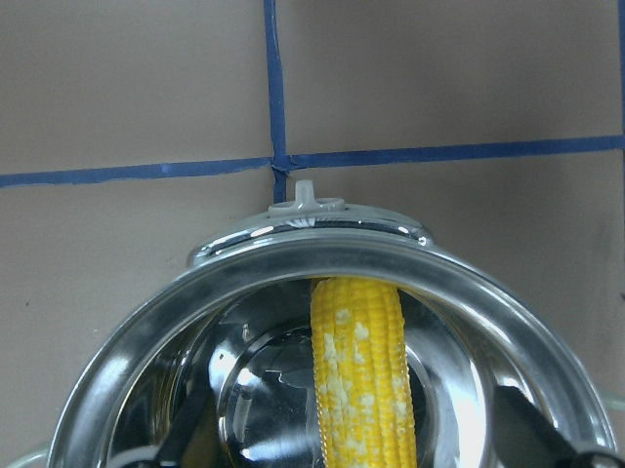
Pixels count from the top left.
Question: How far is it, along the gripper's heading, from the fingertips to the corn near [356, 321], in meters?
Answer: About 0.056 meters.

